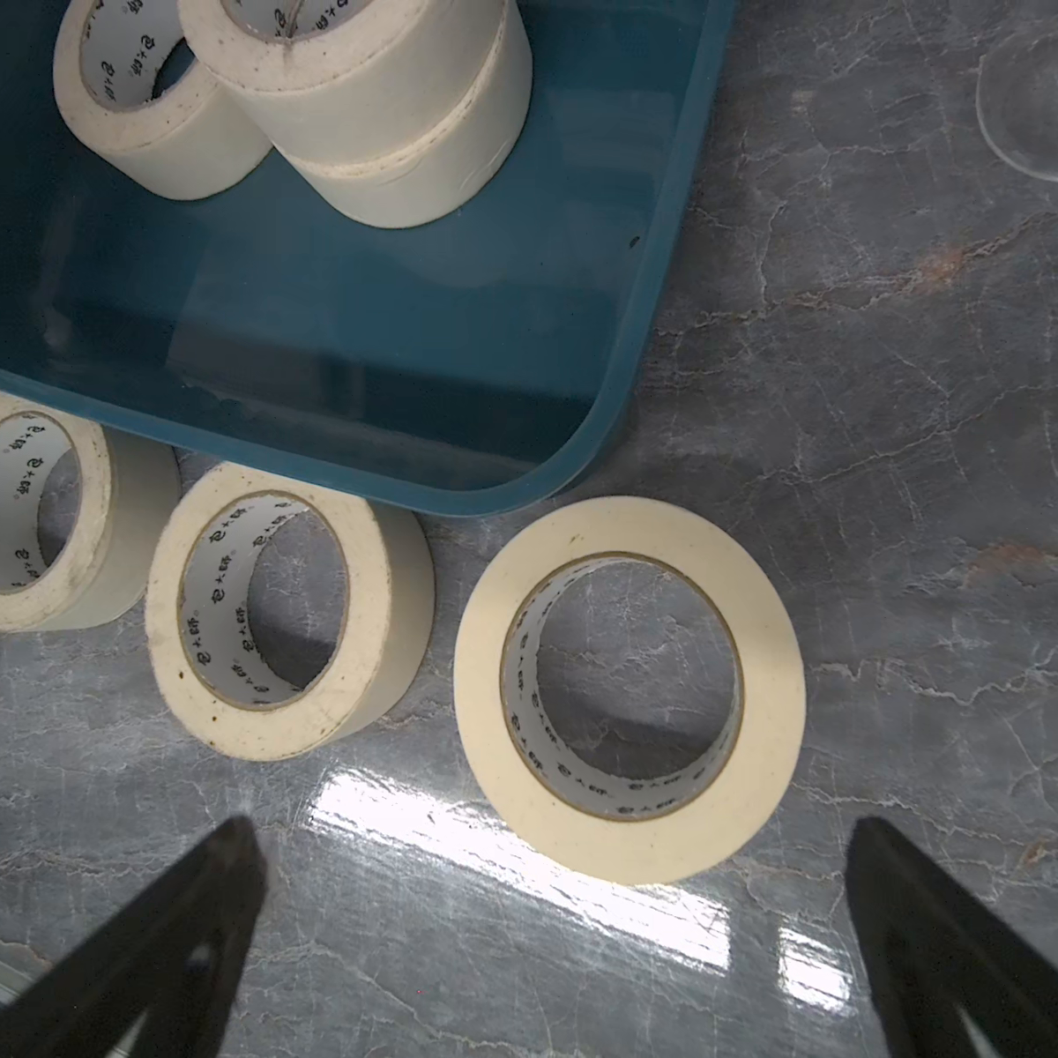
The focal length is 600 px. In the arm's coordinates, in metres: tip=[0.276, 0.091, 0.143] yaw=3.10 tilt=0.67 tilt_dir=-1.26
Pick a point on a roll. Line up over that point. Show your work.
Roll: pixel (262, 718)
Where the gripper would land: (644, 717)
Gap right in the image ~ -0.142 m
Gap up in the image ~ -0.002 m
Image right, in the arm's axes = (cos(yaw), sin(yaw)) = (cos(3.10), sin(3.10)) = (-0.999, 0.042)
Image up, in the arm's axes = (-sin(yaw), cos(yaw)) = (-0.042, -0.999)
Move = gap right * image right + gap up * image up = -0.142 * (-0.999, 0.042) + (-0.002) * (-0.042, -0.999) = (0.142, -0.004) m
Goal = tip + move = (0.276, 0.091) + (0.142, -0.004) = (0.418, 0.087) m
Length of the move = sqrt(0.142**2 + (-0.004)**2) = 0.142 m
Lined up before moving (within 0.02 m)? 0.142 >= 0.02, so no
